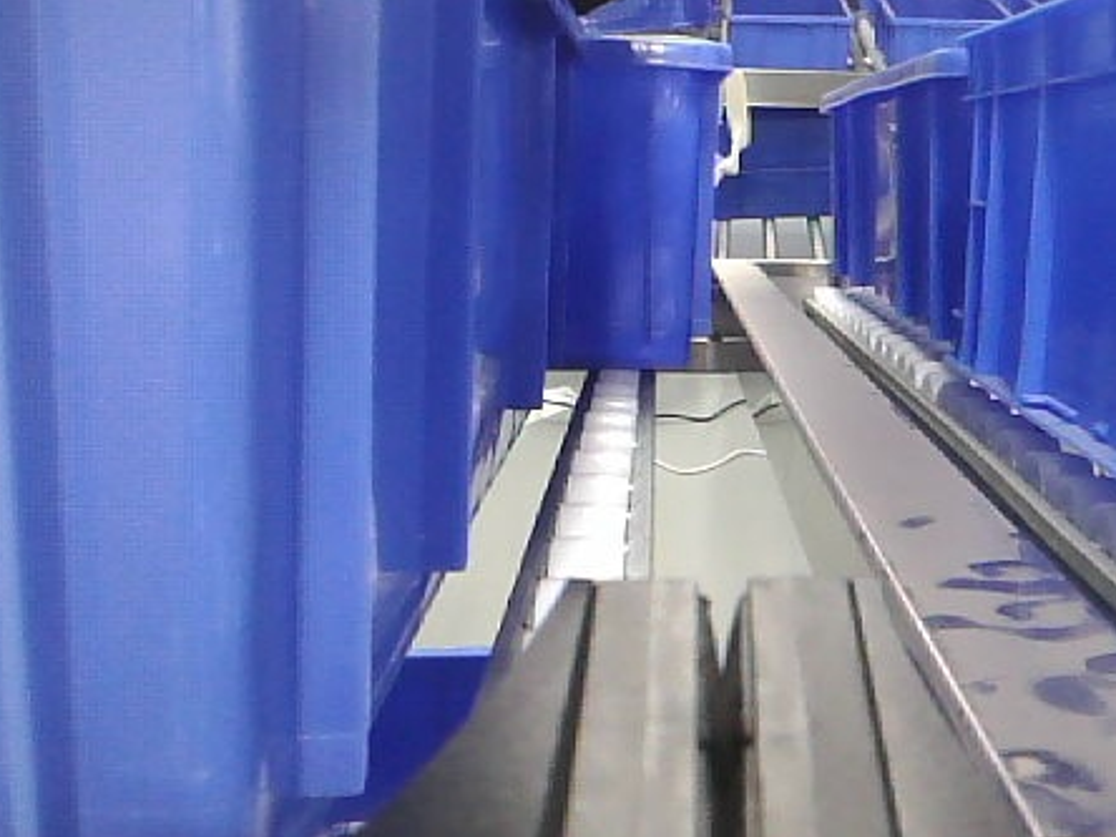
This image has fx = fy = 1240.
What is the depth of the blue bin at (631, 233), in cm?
67.5
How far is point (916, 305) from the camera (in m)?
0.660
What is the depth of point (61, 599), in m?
0.178
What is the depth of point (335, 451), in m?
0.203
